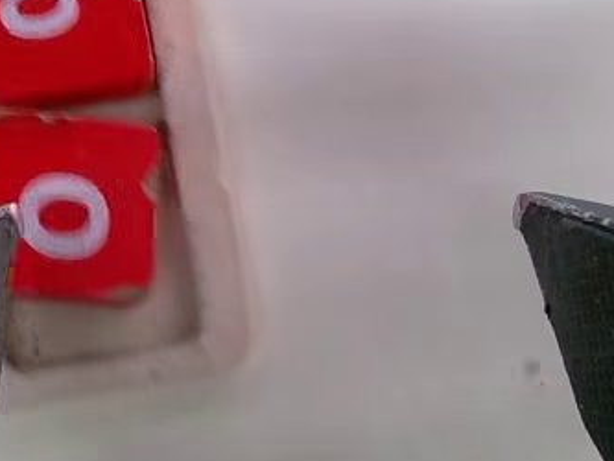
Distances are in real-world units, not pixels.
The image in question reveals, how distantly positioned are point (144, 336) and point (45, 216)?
2.6cm

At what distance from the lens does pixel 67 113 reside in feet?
0.41

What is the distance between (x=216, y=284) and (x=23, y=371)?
3.5cm

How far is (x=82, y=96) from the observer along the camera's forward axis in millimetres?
126

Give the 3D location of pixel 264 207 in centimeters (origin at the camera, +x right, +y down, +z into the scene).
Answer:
(-0.8, -0.4, 13.1)

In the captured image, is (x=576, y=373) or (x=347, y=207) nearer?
(x=576, y=373)

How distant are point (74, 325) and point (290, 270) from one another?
3.8 centimetres

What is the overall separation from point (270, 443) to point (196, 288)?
28 mm

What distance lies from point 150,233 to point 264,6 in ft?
0.18

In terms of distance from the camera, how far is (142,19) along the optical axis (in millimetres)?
130

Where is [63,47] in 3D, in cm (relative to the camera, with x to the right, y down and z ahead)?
(-4.4, -3.3, 12.6)

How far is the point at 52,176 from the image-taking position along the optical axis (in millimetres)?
118

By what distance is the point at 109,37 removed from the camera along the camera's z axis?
0.13 metres

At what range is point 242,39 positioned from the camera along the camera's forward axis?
0.14m

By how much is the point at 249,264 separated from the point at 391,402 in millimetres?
32

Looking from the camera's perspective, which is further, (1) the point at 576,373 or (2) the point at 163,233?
(2) the point at 163,233

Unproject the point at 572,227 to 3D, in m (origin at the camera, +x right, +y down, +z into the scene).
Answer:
(0.032, -0.001, 0.092)

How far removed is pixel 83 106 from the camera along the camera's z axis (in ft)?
0.42

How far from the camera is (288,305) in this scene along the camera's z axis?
0.13 metres

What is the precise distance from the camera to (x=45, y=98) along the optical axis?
0.12 metres
